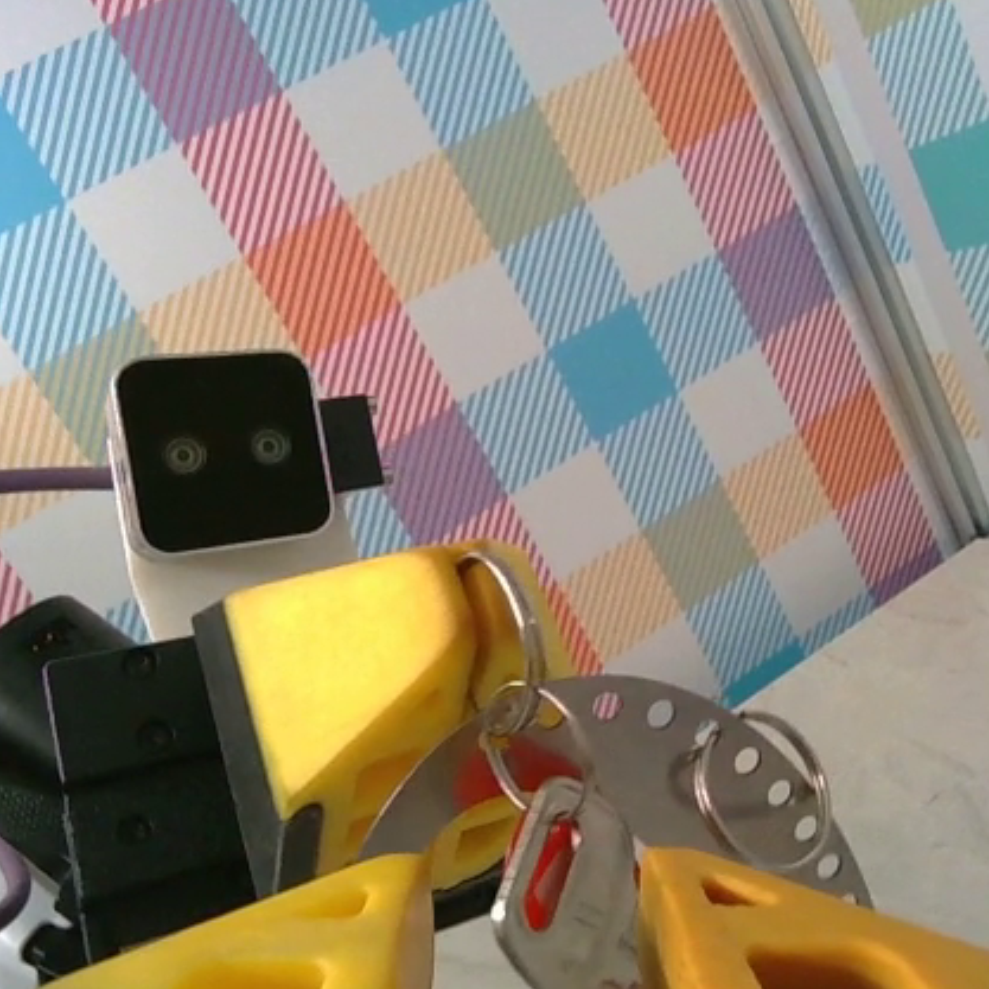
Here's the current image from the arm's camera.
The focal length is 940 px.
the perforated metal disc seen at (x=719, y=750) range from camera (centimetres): 12.4
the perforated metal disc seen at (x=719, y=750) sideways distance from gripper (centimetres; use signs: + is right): 2.5
